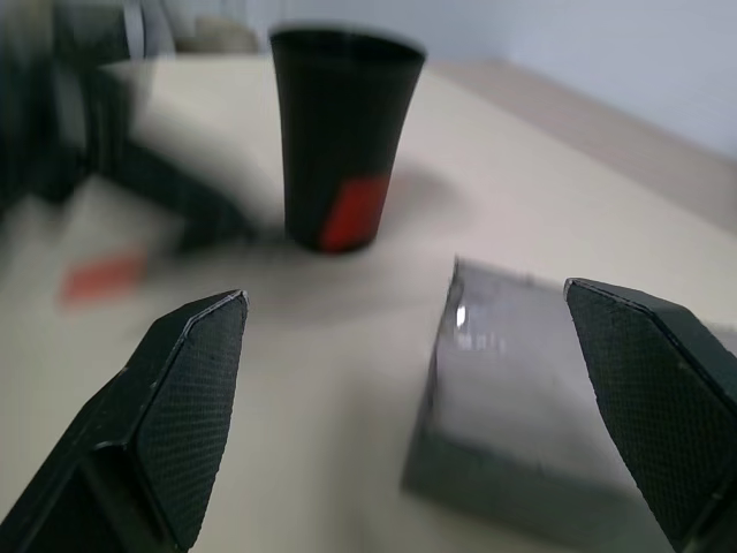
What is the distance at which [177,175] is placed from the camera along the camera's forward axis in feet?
0.547

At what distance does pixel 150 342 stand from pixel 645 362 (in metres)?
0.080

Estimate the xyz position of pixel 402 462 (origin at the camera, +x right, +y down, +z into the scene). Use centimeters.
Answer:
(1.4, 6.6, 16.0)

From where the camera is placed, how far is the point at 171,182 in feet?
0.544

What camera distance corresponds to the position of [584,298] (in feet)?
0.315

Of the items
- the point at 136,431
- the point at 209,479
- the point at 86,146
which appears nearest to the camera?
the point at 136,431

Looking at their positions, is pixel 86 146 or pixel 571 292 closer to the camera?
pixel 571 292

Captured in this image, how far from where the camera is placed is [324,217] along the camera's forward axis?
254 mm

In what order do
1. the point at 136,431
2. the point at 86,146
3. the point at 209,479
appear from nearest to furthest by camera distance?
1. the point at 136,431
2. the point at 209,479
3. the point at 86,146

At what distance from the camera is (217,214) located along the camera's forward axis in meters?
0.173

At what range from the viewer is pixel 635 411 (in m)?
0.077

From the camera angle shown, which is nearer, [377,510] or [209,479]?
[209,479]

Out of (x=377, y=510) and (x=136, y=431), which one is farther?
(x=377, y=510)

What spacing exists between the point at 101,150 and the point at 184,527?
0.120 meters

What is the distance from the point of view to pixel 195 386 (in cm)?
7.2

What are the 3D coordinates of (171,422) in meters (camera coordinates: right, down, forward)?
(-0.027, 0.021, 0.064)

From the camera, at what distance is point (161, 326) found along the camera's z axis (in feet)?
0.243

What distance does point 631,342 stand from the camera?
3.08 inches

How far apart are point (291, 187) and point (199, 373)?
0.191 m

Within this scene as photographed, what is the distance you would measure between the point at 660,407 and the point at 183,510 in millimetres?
75

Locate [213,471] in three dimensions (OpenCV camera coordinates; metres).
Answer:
(-0.027, 0.035, 0.081)

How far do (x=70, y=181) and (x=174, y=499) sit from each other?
0.117m
